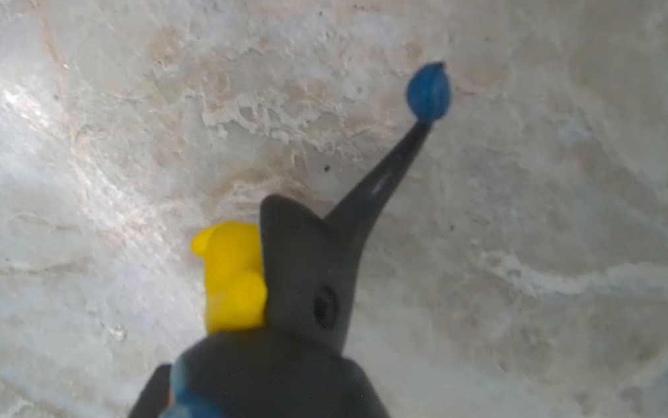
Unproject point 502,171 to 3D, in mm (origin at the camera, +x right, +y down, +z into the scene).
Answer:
(47, -11, 139)

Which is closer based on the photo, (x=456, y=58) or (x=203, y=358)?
(x=203, y=358)

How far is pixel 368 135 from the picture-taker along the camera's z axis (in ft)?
0.425

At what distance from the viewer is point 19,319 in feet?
0.427

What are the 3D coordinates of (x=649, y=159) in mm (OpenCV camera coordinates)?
(88, -15, 144)

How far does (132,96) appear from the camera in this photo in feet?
0.380

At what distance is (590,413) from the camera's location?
0.167 meters

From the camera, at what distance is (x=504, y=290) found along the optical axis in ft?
0.493

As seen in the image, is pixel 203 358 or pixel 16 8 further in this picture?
pixel 16 8

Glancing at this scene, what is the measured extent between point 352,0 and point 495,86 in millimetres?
46

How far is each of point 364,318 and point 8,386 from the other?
115mm

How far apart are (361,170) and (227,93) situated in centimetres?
4.4

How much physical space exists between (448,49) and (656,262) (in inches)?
3.44

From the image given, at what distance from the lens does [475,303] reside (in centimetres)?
15.0

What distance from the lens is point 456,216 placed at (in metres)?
0.141

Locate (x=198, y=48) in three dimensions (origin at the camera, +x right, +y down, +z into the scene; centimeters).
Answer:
(-3.8, -4.2, 11.5)

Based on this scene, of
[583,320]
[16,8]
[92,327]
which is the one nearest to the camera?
[16,8]

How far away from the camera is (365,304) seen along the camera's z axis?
0.476 ft

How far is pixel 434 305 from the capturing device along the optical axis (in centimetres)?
14.9

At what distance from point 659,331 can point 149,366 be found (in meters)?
0.157

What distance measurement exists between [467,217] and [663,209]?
5.7cm

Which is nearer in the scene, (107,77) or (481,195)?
(107,77)

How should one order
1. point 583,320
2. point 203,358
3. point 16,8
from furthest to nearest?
point 583,320 → point 16,8 → point 203,358
